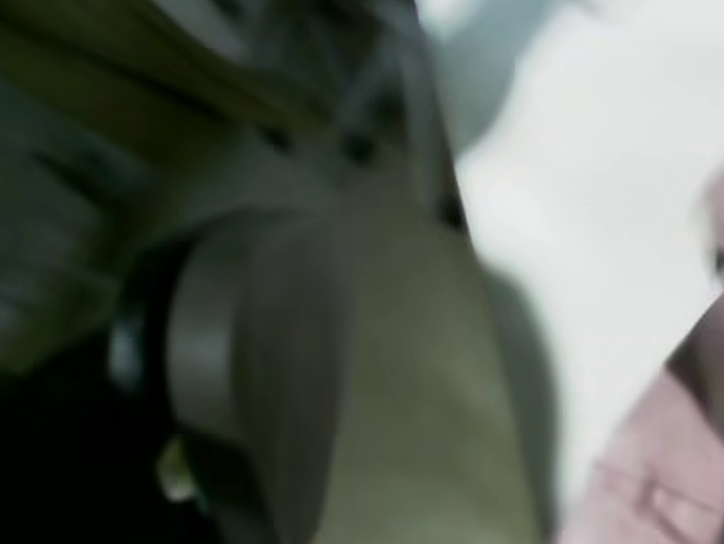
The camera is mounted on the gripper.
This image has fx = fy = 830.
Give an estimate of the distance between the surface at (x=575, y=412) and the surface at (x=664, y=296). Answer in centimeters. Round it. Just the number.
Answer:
5
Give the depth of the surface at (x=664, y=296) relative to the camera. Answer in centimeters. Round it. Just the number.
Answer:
27
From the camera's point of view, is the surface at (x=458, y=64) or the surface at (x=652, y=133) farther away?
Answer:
surface at (x=458, y=64)
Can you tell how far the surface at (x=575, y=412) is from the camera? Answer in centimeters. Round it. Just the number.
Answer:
29
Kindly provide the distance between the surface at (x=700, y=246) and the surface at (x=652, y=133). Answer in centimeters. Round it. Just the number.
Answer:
6
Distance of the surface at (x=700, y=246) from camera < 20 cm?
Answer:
no
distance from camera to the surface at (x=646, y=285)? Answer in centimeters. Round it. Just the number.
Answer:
28
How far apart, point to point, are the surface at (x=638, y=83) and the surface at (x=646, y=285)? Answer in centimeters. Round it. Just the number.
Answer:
9
